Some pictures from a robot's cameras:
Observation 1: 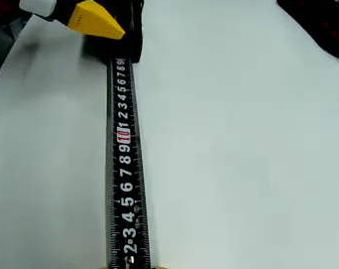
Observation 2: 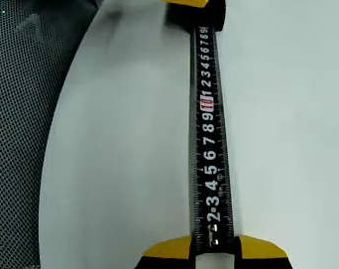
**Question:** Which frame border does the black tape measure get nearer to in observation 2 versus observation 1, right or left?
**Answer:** right

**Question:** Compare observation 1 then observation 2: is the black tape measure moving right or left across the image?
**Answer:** right

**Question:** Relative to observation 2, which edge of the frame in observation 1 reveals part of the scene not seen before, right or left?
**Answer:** right

